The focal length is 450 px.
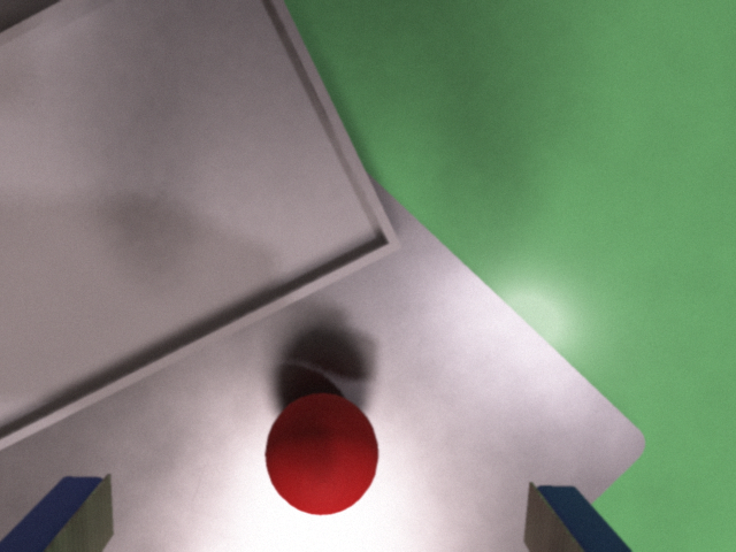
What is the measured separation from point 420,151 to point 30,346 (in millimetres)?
173

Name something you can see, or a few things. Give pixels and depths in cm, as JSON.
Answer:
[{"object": "ball", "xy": [321, 454], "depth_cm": 15.1}, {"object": "tray", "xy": [86, 214], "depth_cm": 16.5}]

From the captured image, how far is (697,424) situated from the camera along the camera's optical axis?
21.3cm

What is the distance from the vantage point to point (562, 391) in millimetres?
203

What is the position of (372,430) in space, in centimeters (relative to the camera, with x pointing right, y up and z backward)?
(0.1, -5.7, -16.8)

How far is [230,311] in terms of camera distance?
17.7cm

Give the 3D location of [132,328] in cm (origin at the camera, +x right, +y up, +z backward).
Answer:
(-9.4, -2.1, -17.4)

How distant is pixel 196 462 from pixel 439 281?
128 mm

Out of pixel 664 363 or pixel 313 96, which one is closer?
pixel 313 96

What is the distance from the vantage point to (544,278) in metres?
0.195

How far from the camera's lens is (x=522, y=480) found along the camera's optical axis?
0.207 metres

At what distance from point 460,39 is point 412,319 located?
0.110 metres

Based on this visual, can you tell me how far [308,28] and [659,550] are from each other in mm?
274

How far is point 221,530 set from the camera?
193mm

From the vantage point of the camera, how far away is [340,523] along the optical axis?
0.199 meters

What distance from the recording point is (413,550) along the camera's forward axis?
0.205 m

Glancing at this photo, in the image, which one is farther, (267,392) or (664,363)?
(664,363)

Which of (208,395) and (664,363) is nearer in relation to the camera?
(208,395)
